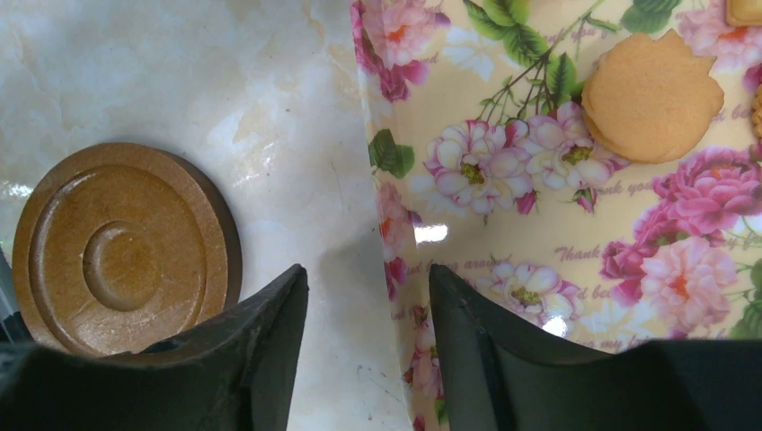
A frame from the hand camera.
- narrower than 2 cm, the orange pastry? (yes/no)
- no
- What distance is the saucer from the camera at (centimeters)? Tell me briefly.
- 17 cm.
- the depth at the orange pastry (centimeters)? Tell me briefly.
- Estimated at 12 cm.
